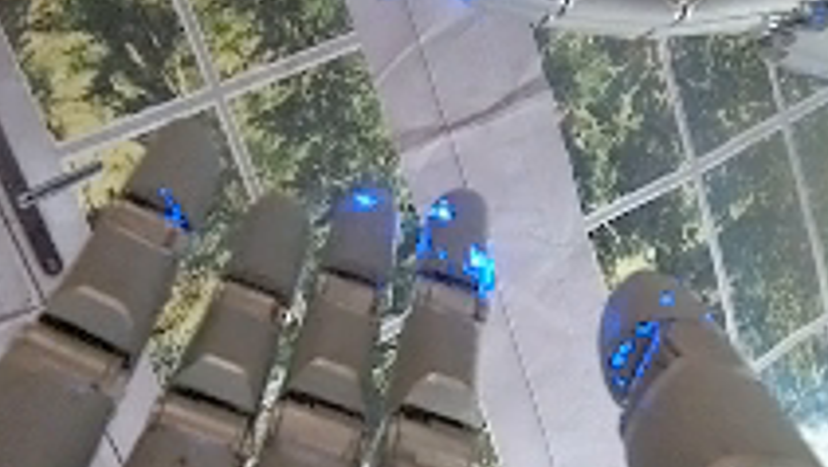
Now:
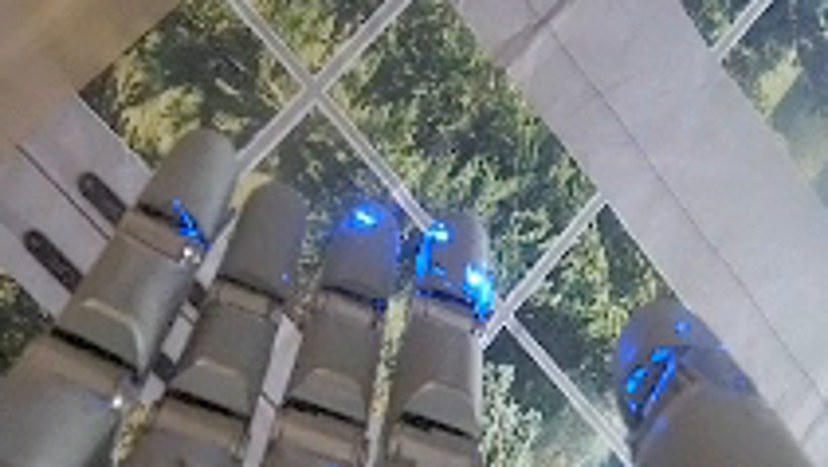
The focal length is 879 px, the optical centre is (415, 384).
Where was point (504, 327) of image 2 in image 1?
hidden
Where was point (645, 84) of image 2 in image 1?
[517, 221]
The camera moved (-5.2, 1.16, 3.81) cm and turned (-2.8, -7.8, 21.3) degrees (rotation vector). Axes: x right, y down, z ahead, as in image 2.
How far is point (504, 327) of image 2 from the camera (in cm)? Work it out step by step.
Same point in image 1: hidden, so can't triangulate
Depth: about 63.6 cm
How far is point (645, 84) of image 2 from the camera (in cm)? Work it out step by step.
Same point in image 1: (517, 221)
Lens distortion: small, but non-square pixels can throw off triangulation
Depth: about 66.7 cm
